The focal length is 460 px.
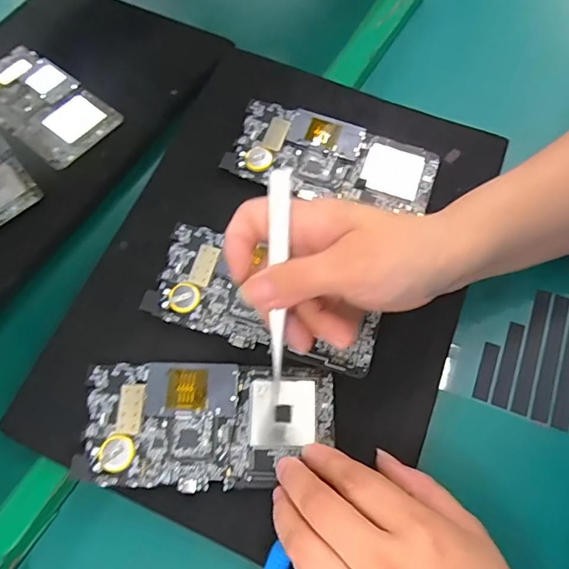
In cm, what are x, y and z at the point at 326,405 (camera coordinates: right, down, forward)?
(2.7, 7.7, 29.4)

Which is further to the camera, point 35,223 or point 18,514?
point 35,223

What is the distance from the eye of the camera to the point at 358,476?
23.7cm

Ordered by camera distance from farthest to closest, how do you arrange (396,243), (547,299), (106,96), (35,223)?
(106,96) > (35,223) > (547,299) > (396,243)

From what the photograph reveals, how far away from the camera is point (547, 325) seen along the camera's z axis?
1.049 feet

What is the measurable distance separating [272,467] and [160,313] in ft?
0.405

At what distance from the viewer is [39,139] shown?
38.7 cm

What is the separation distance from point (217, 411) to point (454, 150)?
0.267m

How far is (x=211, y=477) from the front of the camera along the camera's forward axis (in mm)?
275

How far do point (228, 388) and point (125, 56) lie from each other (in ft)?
1.062

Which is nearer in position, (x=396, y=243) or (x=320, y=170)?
(x=396, y=243)

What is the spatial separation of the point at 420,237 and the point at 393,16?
30.0 centimetres

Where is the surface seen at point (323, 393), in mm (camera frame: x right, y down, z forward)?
(25, 70, 298)

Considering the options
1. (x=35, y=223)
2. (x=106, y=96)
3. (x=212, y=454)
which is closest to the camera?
(x=212, y=454)

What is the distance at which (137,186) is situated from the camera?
377 millimetres

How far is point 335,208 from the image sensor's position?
238 millimetres

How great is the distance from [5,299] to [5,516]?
0.501ft

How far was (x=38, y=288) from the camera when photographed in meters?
0.356

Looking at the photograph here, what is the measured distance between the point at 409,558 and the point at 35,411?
9.44 inches

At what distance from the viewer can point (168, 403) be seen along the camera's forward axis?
0.290 m

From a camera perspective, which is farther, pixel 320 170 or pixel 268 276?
pixel 320 170

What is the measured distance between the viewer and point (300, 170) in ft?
1.154

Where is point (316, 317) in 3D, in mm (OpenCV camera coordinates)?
(18, 18, 252)
